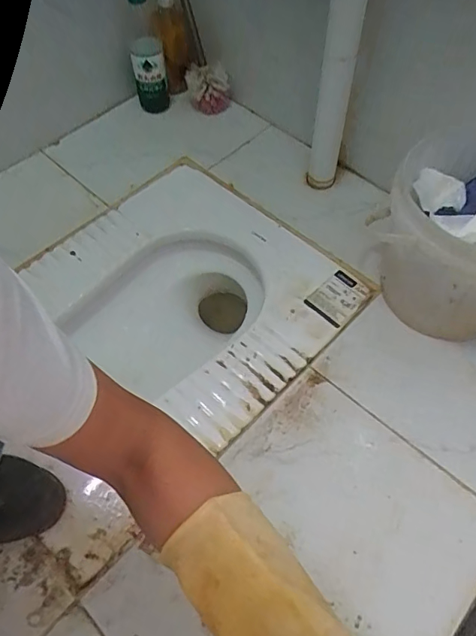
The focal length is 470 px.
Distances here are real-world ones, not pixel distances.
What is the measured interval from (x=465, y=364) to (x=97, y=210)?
2.288 ft

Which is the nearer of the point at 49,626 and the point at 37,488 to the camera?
the point at 49,626

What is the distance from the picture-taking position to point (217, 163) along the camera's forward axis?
1.01m

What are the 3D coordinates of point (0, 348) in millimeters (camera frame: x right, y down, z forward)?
(-126, 16, 251)

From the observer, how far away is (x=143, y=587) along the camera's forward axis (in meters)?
0.54

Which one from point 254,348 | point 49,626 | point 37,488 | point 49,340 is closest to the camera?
point 49,340

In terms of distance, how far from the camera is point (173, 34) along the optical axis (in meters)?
1.06

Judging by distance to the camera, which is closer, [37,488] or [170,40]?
[37,488]

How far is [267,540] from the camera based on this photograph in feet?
1.09

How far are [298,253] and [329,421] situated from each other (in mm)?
320

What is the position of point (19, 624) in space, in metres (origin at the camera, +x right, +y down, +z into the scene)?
(-0.243, 0.340, 0.526)

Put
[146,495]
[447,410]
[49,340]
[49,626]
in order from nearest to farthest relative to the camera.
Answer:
[49,340], [146,495], [49,626], [447,410]

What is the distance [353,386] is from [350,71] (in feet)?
1.70

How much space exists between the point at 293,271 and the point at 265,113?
50.6 centimetres

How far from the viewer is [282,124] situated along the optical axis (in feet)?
3.46

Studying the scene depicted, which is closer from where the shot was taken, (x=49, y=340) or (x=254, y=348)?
(x=49, y=340)

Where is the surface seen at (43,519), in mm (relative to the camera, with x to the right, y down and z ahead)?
(-237, 246, 577)

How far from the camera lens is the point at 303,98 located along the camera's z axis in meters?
0.95

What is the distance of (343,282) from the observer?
0.82 m

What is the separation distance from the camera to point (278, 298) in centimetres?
80.3

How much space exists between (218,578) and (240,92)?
3.782 ft

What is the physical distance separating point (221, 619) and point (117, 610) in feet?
0.93

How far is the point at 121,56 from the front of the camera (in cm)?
99.7
